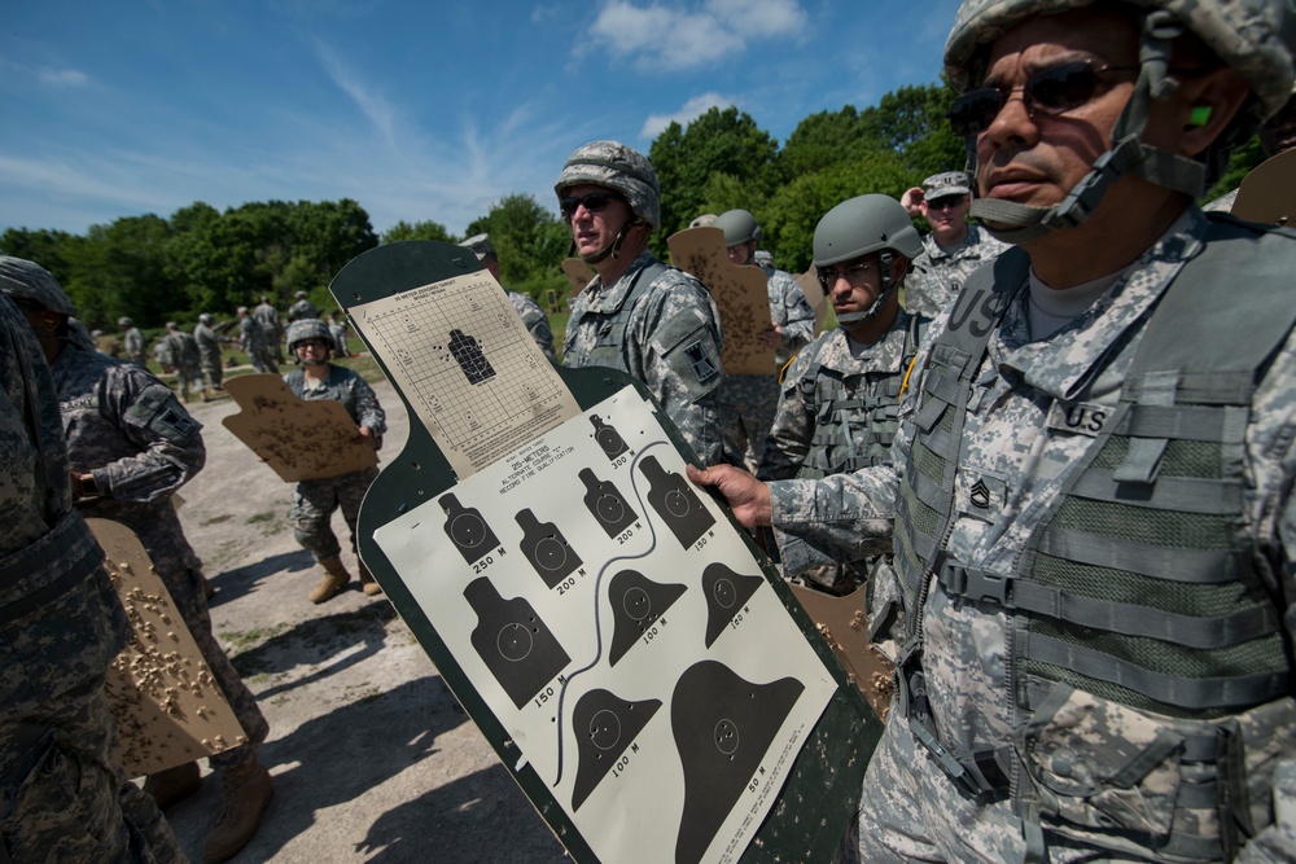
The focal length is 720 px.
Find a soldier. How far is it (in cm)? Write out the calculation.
Position in the image: (850, 365)
Endpoints: (815, 587), (878, 194)
Size in pixels = √((878 - 815)² + (587 - 194)²) = 398 px
Physical size ≈ 88.2 cm
Distance from the camera = focal length × physical size / size in pixels = 720 × 88.2 / 398 = 159.6 cm
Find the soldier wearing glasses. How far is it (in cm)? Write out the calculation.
Position in the image: (639, 294)
Endpoints: (582, 147), (706, 463)
Size in pixels = √((706 - 582)² + (463 - 147)²) = 339 px
Physical size ≈ 71.2 cm
Distance from the camera = focal length × physical size / size in pixels = 720 × 71.2 / 339 = 151.2 cm
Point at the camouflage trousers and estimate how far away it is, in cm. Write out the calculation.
Position in the image: (192, 610)
Endpoints: (140, 504), (254, 753)
Size in pixels = √((254 - 140)² + (753 - 504)²) = 274 px
Physical size ≈ 64.5 cm
Distance from the camera = focal length × physical size / size in pixels = 720 × 64.5 / 274 = 169.5 cm
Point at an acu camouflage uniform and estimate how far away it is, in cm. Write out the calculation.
Position in the image: (144, 487)
Endpoints: (86, 351), (253, 755)
Size in pixels = √((253 - 86)² + (755 - 351)²) = 437 px
Physical size ≈ 99.7 cm
Distance from the camera = focal length × physical size / size in pixels = 720 × 99.7 / 437 = 164.3 cm
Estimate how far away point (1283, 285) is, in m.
0.695
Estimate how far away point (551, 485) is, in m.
0.935
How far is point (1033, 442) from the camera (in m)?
0.805
